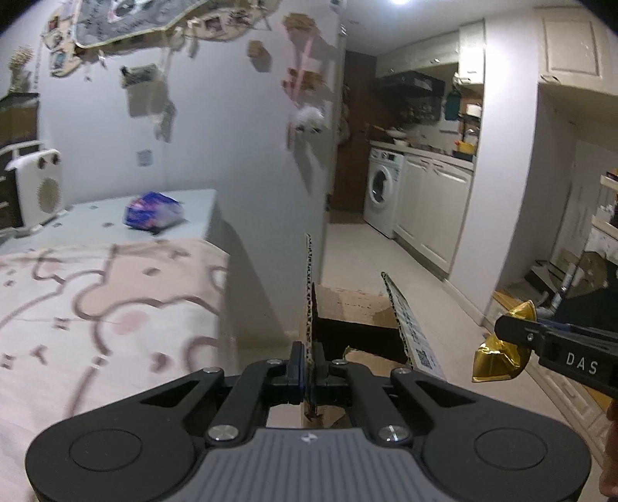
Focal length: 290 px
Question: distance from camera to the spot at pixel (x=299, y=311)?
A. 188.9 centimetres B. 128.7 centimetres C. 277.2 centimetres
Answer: B

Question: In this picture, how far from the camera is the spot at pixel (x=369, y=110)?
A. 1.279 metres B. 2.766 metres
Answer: B

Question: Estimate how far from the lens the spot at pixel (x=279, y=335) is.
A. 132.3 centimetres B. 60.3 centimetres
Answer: A

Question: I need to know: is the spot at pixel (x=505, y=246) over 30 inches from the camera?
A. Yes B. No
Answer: A

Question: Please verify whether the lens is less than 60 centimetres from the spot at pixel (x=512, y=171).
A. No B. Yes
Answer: A

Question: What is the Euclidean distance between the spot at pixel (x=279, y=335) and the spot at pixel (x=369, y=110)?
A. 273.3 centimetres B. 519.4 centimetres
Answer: A

